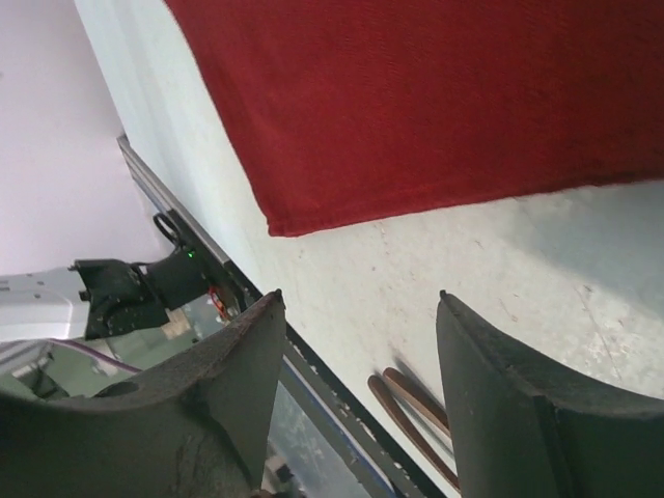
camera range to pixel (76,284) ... 19in
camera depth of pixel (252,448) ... 4in
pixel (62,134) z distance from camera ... 27in
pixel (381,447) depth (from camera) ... 14in
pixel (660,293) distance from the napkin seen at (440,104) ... 3in
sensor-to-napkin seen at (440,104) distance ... 6in
